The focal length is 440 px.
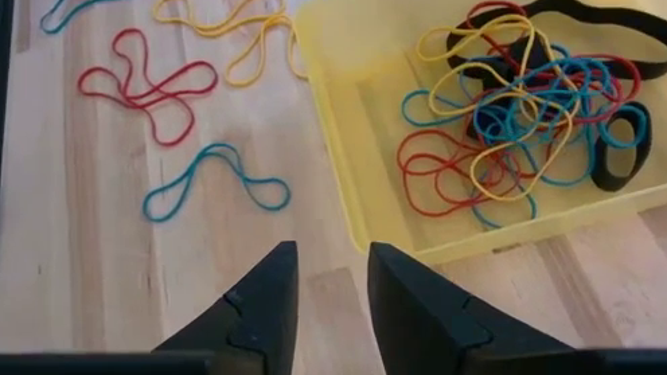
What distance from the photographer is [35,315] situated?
30.6cm

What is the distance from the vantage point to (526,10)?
1.091ft

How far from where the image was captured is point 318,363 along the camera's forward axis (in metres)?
0.266

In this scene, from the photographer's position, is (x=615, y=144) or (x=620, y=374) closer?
(x=620, y=374)

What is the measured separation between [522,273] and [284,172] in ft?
0.555

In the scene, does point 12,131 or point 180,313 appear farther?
point 12,131

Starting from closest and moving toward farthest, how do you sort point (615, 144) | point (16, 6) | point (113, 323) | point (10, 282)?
point (615, 144)
point (113, 323)
point (10, 282)
point (16, 6)

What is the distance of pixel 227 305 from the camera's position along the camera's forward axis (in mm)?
71

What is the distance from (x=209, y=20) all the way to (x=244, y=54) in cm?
5.8

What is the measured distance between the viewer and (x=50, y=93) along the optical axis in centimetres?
39.1

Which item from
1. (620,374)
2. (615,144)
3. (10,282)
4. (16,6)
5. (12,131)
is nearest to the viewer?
(620,374)

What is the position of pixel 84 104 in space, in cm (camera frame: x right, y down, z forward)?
(-22.6, -7.6, 37.9)

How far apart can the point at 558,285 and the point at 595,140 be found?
0.091m

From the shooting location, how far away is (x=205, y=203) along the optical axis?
32.1 cm

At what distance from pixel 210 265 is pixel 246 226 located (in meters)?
0.037

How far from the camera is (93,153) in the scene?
356 mm

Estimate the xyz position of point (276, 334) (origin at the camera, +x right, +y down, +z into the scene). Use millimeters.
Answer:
(-9, 22, 65)

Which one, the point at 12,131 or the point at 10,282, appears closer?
the point at 10,282

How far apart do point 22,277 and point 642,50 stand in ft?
1.576

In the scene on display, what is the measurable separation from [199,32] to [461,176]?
0.261 m

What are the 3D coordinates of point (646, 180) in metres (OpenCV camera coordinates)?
(0.189, -0.004, 0.280)

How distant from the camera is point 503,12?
1.065ft

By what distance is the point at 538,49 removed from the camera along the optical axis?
29.3 cm
